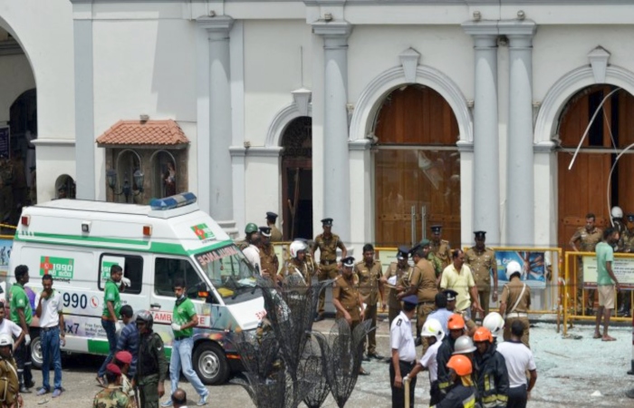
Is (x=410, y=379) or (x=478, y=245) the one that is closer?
(x=410, y=379)

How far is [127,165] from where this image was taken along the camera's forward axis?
3192cm

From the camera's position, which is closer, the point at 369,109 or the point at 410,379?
the point at 410,379

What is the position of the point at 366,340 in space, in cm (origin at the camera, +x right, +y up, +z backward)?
(67, -186, -2452)

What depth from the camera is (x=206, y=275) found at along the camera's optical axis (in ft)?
77.3

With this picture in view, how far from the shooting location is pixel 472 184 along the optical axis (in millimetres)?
28094

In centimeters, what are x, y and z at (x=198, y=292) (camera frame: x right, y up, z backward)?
(-155, -116, -2350)

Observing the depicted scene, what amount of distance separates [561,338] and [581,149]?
363 centimetres

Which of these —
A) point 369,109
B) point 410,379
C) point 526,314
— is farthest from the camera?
point 369,109

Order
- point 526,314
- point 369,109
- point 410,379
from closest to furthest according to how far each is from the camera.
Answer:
point 410,379
point 526,314
point 369,109

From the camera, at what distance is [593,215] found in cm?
2723

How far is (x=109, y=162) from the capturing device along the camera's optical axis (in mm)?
31703

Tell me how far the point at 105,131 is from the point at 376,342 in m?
8.30

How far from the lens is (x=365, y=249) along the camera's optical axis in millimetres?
24734

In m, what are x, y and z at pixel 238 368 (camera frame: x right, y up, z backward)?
(-1.01, -2.13, -23.22)

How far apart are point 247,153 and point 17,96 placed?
8261 mm

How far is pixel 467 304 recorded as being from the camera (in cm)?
2434

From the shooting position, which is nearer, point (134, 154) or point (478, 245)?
point (478, 245)

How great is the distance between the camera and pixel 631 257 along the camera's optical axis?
84.4 ft

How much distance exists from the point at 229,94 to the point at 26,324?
8.65 meters

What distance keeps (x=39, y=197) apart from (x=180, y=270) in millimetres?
10334

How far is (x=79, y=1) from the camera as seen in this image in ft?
103

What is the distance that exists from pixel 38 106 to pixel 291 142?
5.22 meters
